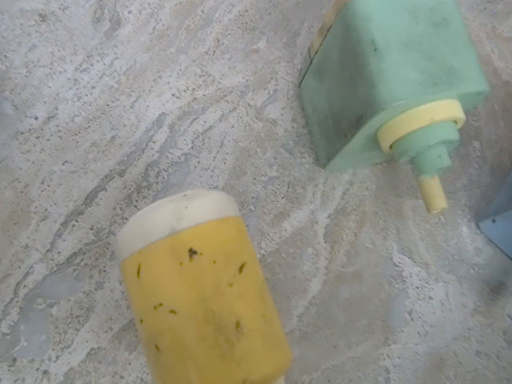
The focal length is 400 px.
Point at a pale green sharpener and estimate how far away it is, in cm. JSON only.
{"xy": [392, 83], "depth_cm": 16.1}
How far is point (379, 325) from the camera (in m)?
0.208
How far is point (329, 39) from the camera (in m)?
0.189
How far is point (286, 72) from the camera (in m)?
0.247
